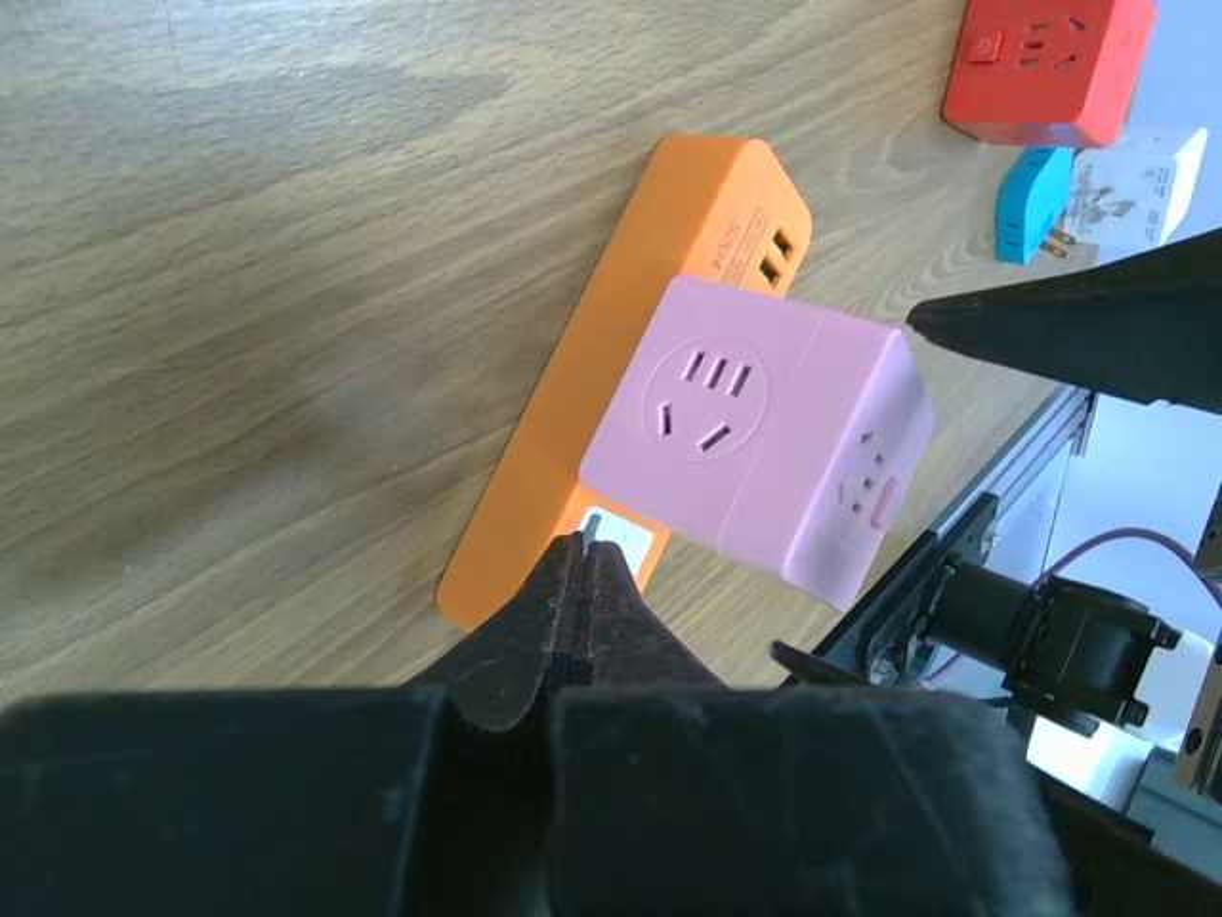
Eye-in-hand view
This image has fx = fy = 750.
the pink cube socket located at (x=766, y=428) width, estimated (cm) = 7.6
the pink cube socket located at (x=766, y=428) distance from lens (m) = 0.162
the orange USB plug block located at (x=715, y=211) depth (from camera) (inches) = 7.8
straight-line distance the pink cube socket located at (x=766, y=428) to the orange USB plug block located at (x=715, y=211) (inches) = 2.8
